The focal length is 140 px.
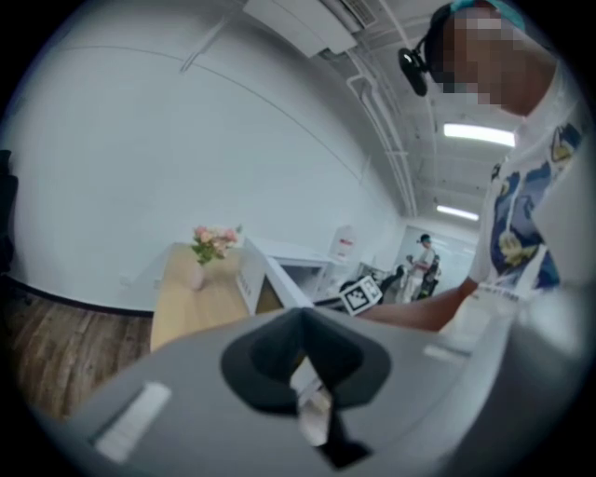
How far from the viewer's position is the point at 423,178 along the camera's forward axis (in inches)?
134.05

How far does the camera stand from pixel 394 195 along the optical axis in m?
3.655

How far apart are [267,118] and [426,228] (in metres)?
6.151

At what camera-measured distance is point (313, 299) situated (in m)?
0.687

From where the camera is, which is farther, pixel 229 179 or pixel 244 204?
pixel 244 204

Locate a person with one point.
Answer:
[426,252]

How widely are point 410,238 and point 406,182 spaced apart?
293.3 centimetres

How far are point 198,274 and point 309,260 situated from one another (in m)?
0.463

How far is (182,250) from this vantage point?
77.0cm

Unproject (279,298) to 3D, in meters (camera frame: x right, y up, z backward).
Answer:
(-0.043, -0.138, -0.302)

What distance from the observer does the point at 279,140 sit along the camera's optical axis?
1202 millimetres

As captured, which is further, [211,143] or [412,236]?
[412,236]

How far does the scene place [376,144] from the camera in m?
2.424

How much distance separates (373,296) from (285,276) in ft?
0.740

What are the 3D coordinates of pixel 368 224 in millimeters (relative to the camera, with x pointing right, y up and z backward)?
(1508, 301, -2870)

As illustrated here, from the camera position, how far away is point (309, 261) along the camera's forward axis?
0.584 meters

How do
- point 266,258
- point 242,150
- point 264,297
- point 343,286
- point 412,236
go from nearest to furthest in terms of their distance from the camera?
point 264,297, point 266,258, point 242,150, point 343,286, point 412,236

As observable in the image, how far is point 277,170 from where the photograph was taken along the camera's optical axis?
127.7cm
